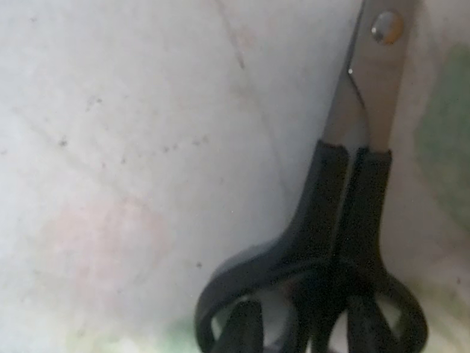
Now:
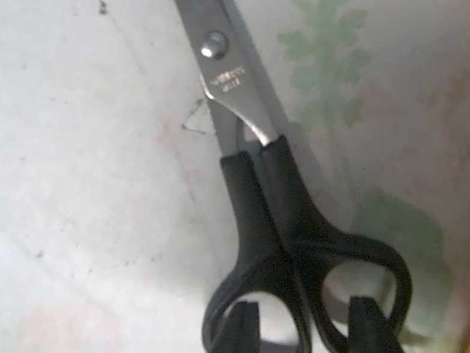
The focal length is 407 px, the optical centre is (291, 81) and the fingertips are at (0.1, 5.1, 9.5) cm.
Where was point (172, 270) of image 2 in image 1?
[220, 155]
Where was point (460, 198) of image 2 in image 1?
out of view
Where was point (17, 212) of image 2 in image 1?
[33, 89]
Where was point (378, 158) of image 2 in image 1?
[463, 5]
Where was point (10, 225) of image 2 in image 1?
[25, 106]
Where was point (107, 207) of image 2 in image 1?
[139, 79]
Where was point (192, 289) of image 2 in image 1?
[245, 178]
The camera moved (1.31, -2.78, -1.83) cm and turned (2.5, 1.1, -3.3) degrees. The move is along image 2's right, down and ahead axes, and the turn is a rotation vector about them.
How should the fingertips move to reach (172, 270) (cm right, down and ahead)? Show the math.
Match in image 1: (220, 155)
Lens distortion: small, but non-square pixels can throw off triangulation
Estimated depth: about 10.6 cm
Right of the camera: about -3.1 cm
Down from the camera: about 4.6 cm
From the fingertips = (right, down, depth) - fingertips = (-3.1, 4.6, 10.6) - (0.1, 5.1, 9.5) = (-3.2, -0.5, 1.1) cm
Between the fingers? maybe
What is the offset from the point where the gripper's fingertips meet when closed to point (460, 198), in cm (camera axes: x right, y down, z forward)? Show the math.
Match in image 1: out of view, so can't triangulate
Estimated depth: about 11.0 cm
Right of the camera: about 4.5 cm
Down from the camera: about 2.9 cm
From the fingertips = (right, down, depth) - fingertips = (4.5, 2.9, 11.0) - (0.1, 5.1, 9.5) = (4.4, -2.2, 1.5) cm
Between the fingers? no
